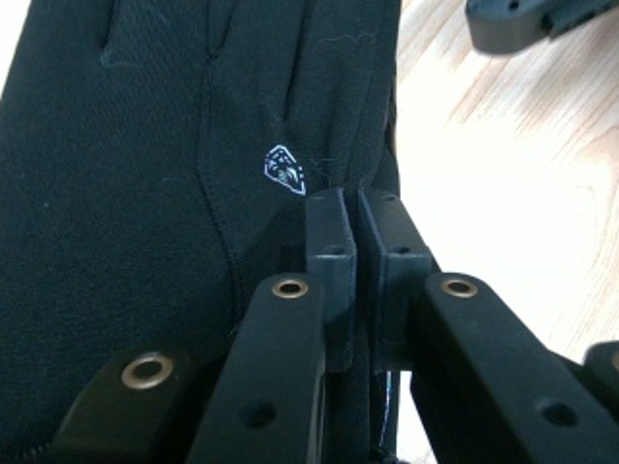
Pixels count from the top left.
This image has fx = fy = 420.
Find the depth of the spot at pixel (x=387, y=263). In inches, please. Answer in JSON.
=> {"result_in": 3.2}
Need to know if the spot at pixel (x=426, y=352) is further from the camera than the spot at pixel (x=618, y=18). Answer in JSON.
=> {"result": false}
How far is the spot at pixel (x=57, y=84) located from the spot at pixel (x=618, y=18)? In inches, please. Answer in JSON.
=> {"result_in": 9.2}
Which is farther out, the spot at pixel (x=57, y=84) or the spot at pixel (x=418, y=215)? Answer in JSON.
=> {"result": "spot at pixel (x=418, y=215)"}
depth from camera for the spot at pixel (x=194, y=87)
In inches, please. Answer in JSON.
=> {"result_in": 4.9}
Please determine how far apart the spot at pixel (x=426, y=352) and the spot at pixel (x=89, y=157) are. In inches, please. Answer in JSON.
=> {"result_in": 3.6}
